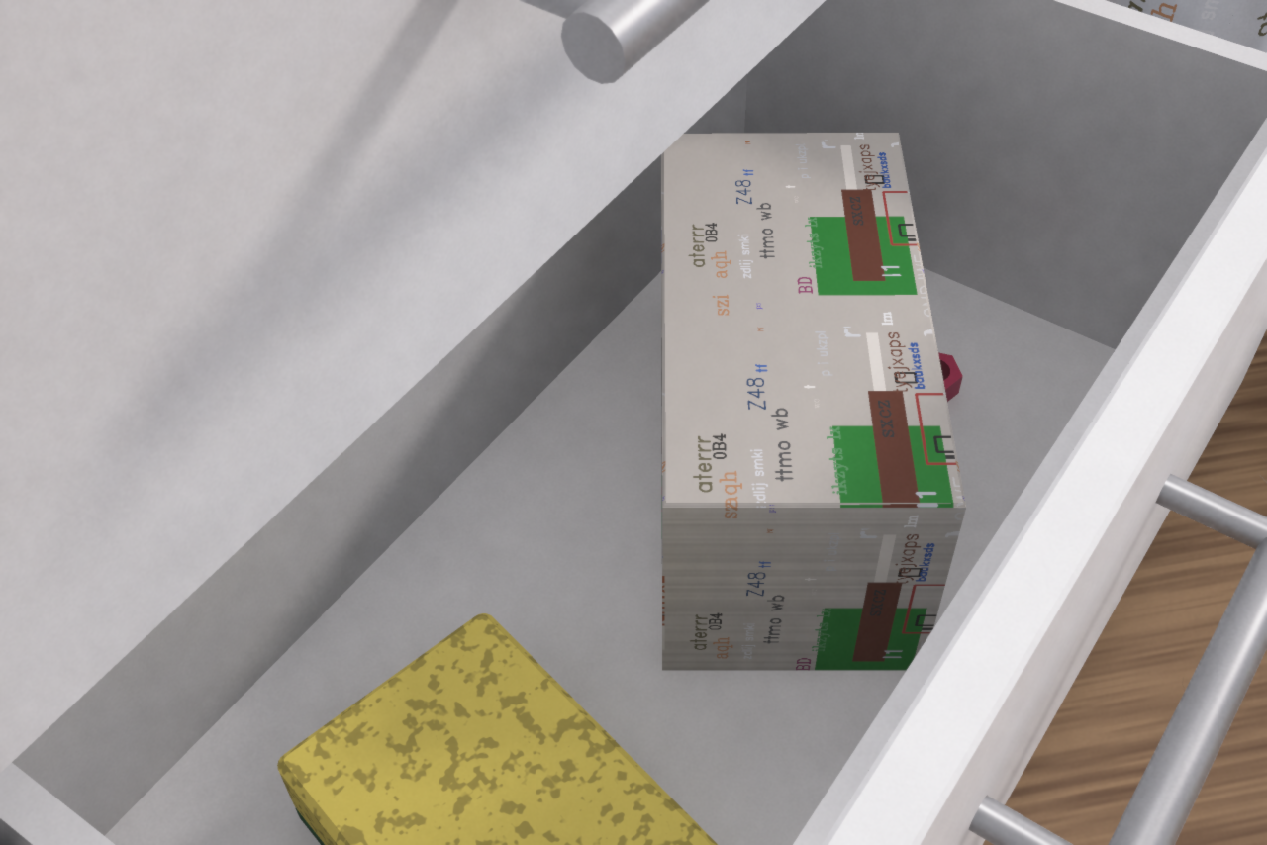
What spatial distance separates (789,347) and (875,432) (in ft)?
0.115

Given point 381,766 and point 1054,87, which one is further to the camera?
point 1054,87

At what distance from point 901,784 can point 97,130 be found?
0.477 ft

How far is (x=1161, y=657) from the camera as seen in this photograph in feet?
1.328

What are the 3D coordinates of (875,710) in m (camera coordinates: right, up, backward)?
(0.066, -0.078, -0.382)

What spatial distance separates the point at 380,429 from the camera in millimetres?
388

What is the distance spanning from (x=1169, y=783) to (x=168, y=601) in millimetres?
198

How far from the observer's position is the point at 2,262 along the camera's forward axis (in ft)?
0.538

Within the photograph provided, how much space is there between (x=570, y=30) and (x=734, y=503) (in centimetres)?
16.0

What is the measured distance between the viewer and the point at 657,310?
483 mm

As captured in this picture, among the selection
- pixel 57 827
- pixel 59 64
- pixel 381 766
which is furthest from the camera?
pixel 381 766

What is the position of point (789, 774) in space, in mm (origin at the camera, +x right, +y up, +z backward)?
(41, -93, -370)

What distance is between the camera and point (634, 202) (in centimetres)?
45.6

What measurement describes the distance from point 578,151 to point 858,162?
171mm

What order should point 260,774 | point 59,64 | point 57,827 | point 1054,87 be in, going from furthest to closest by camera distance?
point 1054,87
point 260,774
point 57,827
point 59,64

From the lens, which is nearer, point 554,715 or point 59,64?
point 59,64

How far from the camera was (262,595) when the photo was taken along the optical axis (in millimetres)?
374

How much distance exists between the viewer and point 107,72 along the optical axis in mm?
165

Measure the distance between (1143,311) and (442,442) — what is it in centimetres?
20.3

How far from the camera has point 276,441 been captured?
0.735 ft

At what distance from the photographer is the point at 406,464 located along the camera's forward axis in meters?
0.407

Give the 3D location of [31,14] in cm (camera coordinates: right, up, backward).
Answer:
(-6.5, 4.4, -15.3)
